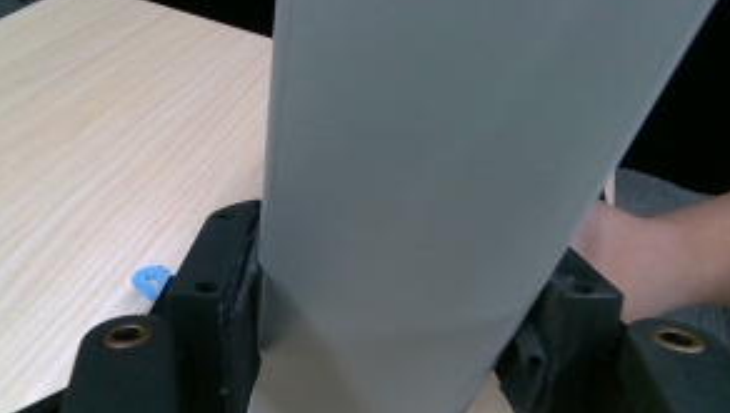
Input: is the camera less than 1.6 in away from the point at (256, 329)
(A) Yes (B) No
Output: B
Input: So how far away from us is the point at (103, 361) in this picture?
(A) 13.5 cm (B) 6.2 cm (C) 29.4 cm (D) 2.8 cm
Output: B
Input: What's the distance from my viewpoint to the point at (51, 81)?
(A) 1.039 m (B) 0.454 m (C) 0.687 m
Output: B
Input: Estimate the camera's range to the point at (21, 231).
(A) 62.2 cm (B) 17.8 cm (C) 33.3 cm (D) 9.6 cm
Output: C
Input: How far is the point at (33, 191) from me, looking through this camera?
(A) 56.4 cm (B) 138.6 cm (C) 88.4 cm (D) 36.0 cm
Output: D
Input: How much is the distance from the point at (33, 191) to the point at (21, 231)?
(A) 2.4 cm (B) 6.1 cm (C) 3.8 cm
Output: C
